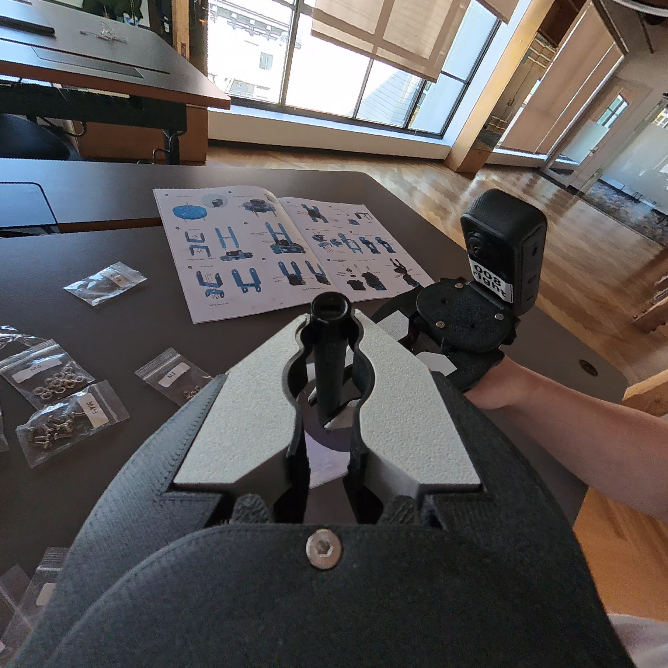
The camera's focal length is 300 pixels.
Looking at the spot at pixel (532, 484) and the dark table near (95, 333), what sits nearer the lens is the spot at pixel (532, 484).
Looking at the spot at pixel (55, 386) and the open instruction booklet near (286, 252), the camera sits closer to the spot at pixel (55, 386).
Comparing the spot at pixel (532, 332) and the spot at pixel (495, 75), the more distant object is the spot at pixel (495, 75).
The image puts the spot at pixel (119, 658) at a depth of 3.8 cm.
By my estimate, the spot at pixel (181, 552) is 4.9 cm from the camera.
